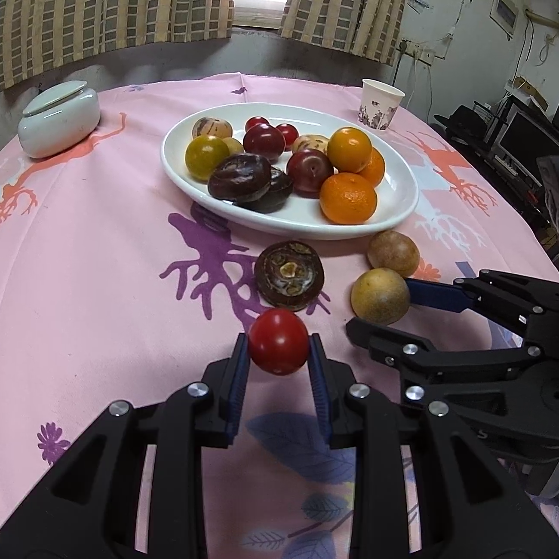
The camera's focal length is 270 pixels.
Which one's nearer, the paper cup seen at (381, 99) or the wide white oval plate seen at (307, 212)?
the wide white oval plate
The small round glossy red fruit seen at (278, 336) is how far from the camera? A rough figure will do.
11 centimetres
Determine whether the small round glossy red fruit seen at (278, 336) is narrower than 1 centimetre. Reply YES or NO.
NO
